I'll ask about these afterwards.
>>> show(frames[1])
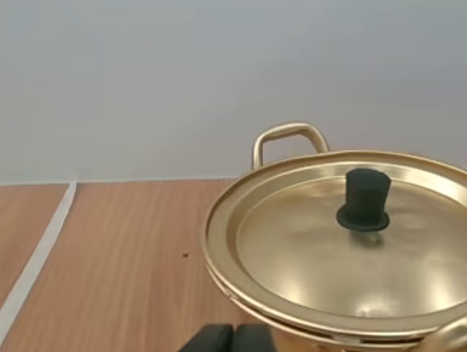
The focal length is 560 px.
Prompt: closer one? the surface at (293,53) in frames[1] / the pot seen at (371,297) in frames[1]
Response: The pot seen at (371,297) in frames[1].

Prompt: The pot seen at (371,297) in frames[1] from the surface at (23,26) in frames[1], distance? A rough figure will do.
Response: 35 cm.

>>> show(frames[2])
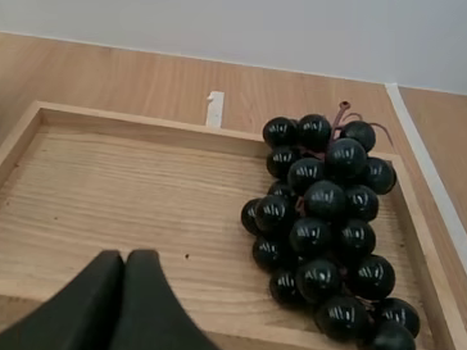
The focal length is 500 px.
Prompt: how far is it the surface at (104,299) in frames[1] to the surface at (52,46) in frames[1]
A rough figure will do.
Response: 21 cm.

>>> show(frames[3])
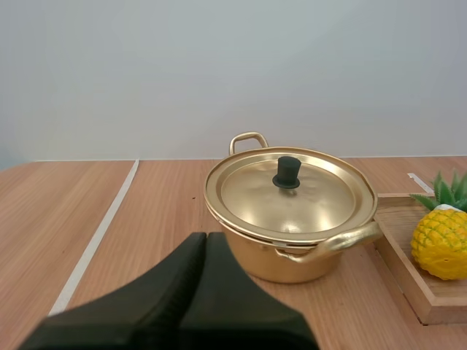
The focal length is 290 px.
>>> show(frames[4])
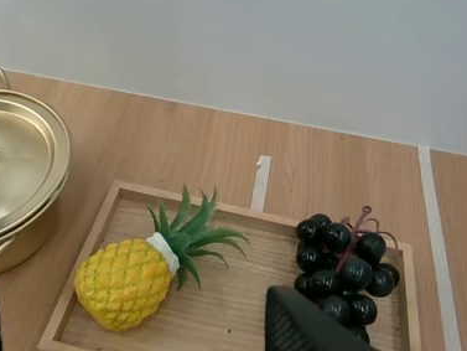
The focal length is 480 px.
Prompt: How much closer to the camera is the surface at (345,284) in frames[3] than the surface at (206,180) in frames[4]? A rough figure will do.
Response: 19 cm.

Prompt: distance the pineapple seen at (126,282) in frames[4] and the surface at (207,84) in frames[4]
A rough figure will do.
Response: 27 cm.

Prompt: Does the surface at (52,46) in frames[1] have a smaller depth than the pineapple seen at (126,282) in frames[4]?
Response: No.

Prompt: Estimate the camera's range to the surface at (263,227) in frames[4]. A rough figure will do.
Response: 42 cm.

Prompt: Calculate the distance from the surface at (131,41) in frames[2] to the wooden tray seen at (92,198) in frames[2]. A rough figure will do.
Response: 22 cm.

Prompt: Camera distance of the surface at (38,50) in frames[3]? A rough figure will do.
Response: 40 cm.

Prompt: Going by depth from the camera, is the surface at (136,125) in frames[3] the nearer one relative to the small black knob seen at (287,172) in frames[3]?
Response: No.

